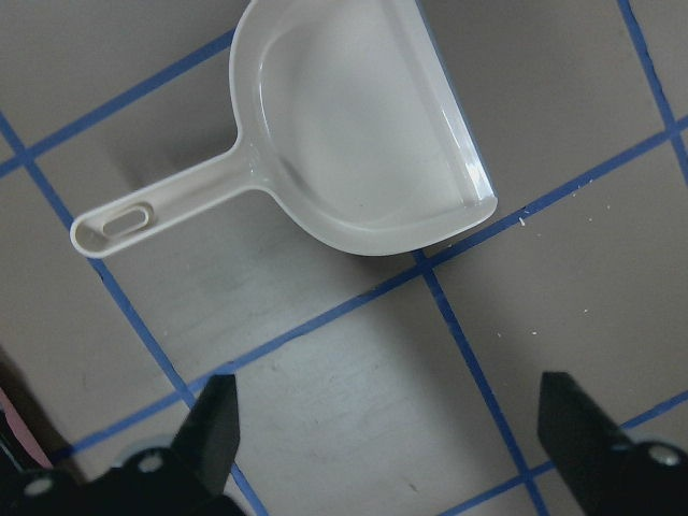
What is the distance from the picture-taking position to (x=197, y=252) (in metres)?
0.422

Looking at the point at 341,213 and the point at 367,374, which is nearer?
the point at 341,213

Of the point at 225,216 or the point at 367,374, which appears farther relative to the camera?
the point at 367,374

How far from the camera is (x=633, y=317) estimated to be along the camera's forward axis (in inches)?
18.19

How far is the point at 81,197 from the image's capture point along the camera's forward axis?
0.407m

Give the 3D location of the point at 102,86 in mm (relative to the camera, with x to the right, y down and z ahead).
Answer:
(-195, -133, 391)

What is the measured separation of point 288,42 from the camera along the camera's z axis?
0.390m

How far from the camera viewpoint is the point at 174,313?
0.432 m

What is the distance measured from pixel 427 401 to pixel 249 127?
0.943 feet

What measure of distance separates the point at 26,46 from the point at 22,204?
0.122 metres

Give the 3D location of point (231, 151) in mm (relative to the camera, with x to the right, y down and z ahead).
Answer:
(-87, -76, 361)

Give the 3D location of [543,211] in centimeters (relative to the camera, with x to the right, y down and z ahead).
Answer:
(16.5, -3.9, 43.5)

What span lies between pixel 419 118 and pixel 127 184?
243 mm

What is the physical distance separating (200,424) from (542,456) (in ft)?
1.496

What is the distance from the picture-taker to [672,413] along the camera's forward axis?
0.486 meters

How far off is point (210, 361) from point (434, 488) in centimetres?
24.6

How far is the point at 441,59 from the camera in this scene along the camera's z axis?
0.402 meters

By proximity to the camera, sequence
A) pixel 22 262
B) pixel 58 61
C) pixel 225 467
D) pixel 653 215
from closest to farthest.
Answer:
pixel 225 467
pixel 58 61
pixel 22 262
pixel 653 215

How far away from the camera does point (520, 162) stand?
0.425m

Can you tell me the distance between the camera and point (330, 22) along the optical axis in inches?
15.32

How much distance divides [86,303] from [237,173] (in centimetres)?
18.1

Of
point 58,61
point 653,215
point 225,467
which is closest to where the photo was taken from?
point 225,467

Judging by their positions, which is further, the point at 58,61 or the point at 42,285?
the point at 42,285
